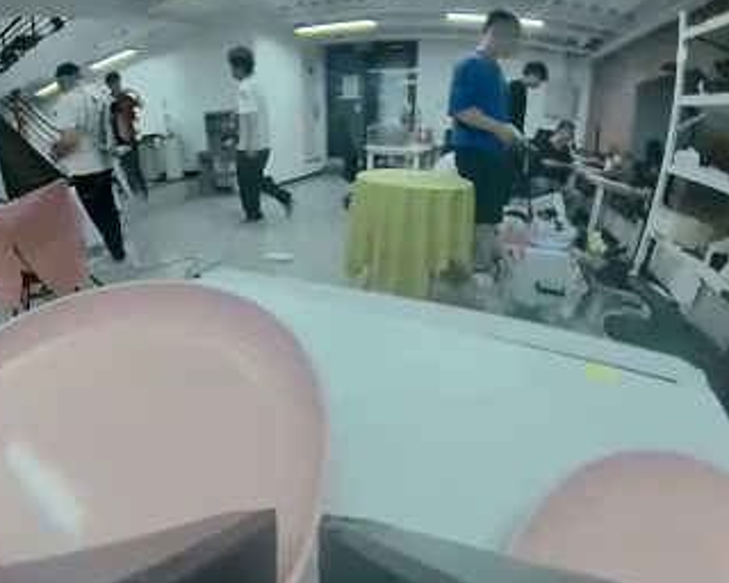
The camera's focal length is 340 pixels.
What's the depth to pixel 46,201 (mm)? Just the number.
1250

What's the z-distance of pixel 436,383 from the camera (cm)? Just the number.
26.9

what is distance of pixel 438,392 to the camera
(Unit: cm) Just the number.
25.9

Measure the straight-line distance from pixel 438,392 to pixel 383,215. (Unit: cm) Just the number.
150.6

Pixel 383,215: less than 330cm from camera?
yes

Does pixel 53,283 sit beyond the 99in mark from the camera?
no

